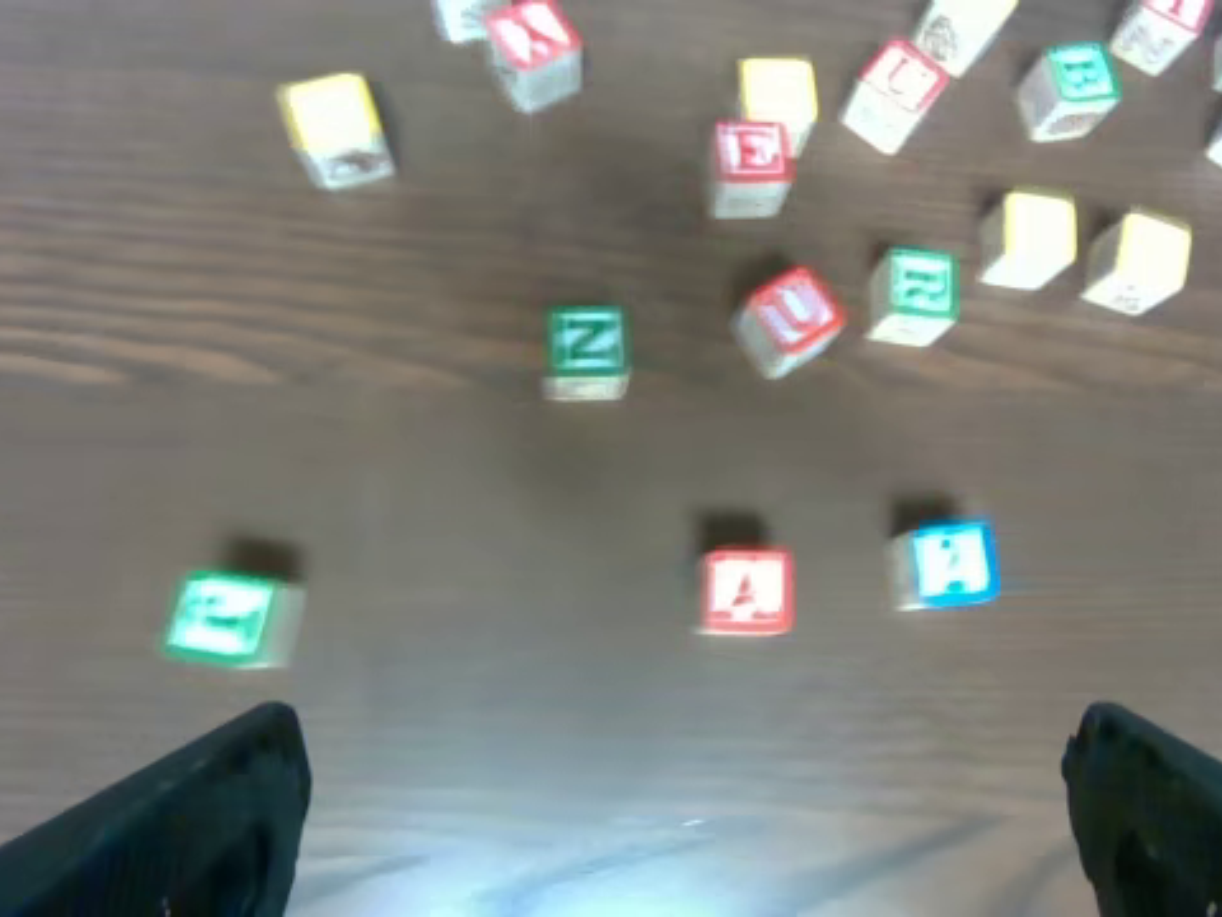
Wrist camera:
To set a block down between the green-printed cube seen at (586, 378) and the yellow cube seen at (780, 77) in the image, which side of the green-printed cube seen at (586, 378) should it go on, left or right? Format: JSON
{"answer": "right"}

Suppose the robot picks up the yellow cube seen at (780, 77), then the green-printed cube seen at (586, 378). Which way does its hand move between the picks, left or right? Format: JSON
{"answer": "left"}

With y pointing up, when moving the mouse from the green-printed cube seen at (586, 378) to the yellow cube seen at (780, 77), is the vertical offset negative or positive? Format: JSON
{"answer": "positive"}

